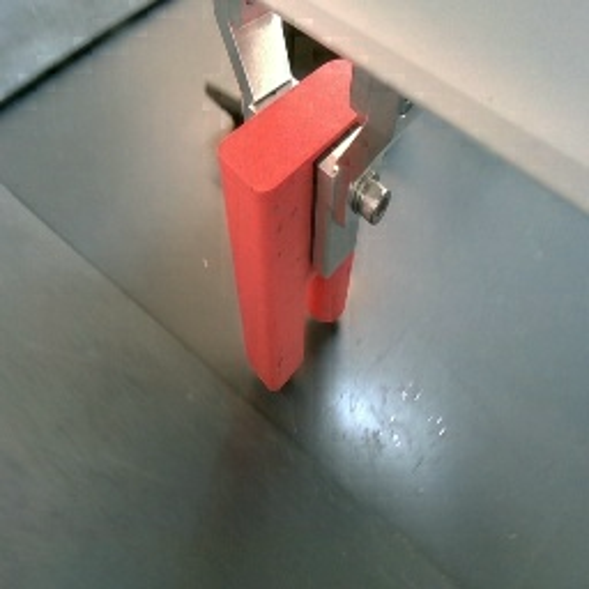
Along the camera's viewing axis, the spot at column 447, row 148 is 28.2cm out.
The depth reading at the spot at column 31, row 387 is 12.6cm.
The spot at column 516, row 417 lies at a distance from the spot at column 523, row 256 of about 8.9cm.
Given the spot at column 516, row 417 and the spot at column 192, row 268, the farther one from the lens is the spot at column 192, row 268.
